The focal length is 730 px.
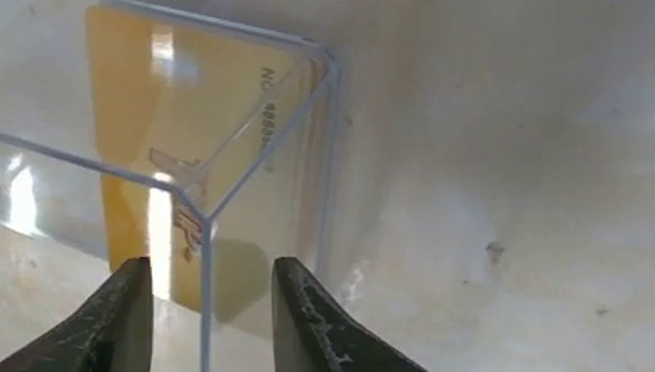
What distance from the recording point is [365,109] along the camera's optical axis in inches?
6.46

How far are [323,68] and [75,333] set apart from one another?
0.085m

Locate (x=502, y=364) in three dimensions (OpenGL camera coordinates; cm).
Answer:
(4.2, -4.4, -18.9)

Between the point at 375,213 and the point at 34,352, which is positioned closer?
the point at 34,352

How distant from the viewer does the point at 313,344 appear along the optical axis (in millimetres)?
99

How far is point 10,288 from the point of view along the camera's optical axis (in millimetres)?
258

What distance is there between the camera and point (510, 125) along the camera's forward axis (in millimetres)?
154

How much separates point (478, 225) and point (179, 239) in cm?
8.1

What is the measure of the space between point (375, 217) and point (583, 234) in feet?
0.149

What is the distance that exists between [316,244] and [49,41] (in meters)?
0.089

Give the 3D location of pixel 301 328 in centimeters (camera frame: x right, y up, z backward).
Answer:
(-0.4, -2.0, -10.6)

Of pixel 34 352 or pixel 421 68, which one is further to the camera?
pixel 421 68

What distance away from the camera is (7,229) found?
23.9 cm

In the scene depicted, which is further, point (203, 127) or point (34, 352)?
point (203, 127)

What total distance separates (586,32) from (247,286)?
0.101 metres

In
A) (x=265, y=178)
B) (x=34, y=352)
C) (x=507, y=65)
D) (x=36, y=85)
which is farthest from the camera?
(x=36, y=85)

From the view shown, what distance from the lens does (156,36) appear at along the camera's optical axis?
6.80 inches

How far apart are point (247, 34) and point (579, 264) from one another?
0.088m

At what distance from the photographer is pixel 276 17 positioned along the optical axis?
0.160 m

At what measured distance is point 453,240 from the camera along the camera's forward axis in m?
0.174

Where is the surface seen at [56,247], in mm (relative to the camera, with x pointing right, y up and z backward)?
(-90, -21, -234)

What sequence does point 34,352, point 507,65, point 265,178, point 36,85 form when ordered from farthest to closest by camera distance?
point 36,85, point 265,178, point 507,65, point 34,352

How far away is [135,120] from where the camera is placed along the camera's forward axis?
7.34 inches
